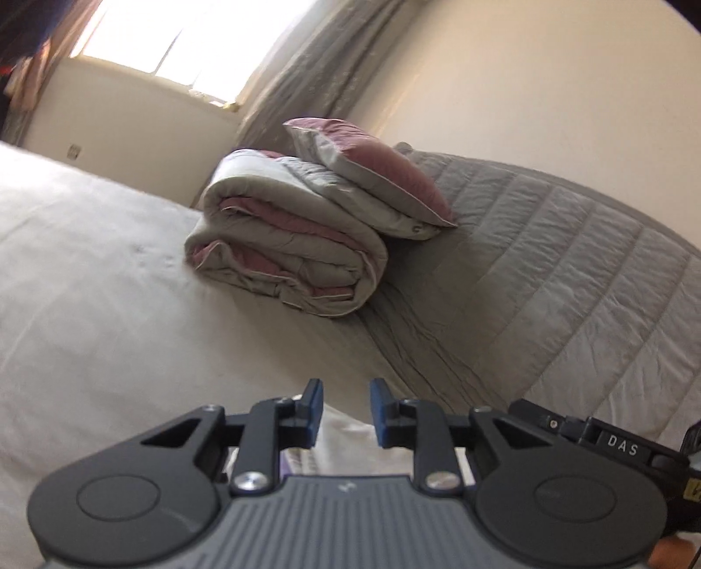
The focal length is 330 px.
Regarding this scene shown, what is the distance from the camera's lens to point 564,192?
0.68m

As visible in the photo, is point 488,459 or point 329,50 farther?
point 329,50

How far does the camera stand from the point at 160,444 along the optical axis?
0.235 ft

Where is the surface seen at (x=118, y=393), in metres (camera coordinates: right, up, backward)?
(-0.268, -0.100, -0.307)

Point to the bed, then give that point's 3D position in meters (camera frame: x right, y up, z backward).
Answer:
(88,315), at (-0.380, -0.011, -0.372)

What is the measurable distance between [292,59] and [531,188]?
173.1 centimetres

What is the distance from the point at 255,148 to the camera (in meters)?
1.85

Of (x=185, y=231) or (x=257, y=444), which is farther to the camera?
(x=185, y=231)

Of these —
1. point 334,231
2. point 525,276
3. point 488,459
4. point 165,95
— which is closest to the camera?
point 488,459

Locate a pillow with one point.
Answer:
(373,175)

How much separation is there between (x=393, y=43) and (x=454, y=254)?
2064 millimetres

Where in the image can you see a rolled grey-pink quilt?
[294,258]

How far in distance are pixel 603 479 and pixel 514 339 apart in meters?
0.65

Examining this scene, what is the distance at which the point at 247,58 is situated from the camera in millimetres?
1729

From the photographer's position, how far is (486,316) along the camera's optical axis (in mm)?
699

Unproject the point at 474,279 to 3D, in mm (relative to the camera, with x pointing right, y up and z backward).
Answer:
(317, 72, -769)

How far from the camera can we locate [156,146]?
1.68 metres

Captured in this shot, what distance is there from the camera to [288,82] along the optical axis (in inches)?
66.08

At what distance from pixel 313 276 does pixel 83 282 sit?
1.770 ft

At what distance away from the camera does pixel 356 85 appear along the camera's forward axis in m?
1.91
